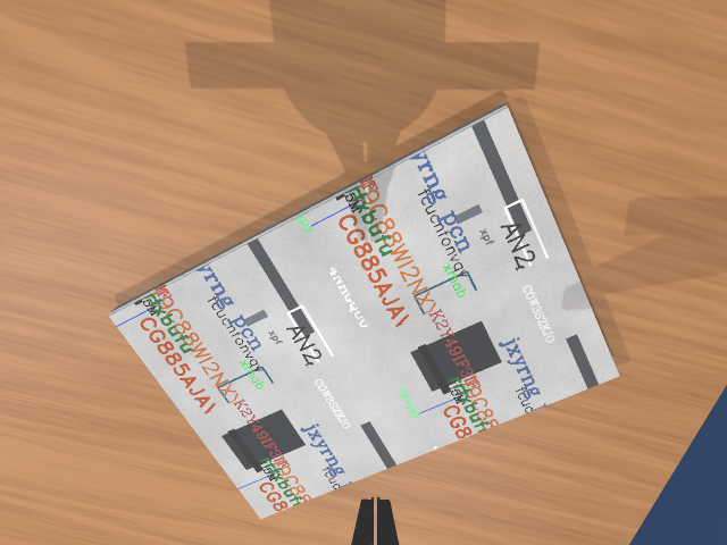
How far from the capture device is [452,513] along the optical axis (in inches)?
10.80

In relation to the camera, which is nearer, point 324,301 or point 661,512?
point 324,301

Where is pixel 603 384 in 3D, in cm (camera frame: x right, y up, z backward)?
(11.6, -5.4, -24.4)

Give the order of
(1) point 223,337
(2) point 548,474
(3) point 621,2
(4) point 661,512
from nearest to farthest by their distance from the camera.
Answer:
(3) point 621,2 → (1) point 223,337 → (2) point 548,474 → (4) point 661,512

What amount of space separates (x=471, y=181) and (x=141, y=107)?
5.49 inches

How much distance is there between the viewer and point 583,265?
0.736 ft

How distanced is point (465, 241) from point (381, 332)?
55 millimetres

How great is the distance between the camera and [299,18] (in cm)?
19.5

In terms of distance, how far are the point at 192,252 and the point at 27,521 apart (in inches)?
7.81

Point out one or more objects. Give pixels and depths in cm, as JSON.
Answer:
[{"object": "book", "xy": [376, 321], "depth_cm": 22.7}]

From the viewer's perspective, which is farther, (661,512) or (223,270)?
(661,512)

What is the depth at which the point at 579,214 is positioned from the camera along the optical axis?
0.217m

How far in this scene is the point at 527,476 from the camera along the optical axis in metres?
0.264

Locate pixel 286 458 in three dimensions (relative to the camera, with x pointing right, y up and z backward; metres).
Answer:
(-0.039, -0.094, -0.254)

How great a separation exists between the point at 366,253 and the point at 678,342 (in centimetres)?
15.2

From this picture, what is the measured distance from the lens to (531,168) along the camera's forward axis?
0.661 feet

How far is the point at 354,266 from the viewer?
218mm

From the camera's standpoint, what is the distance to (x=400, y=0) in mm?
192
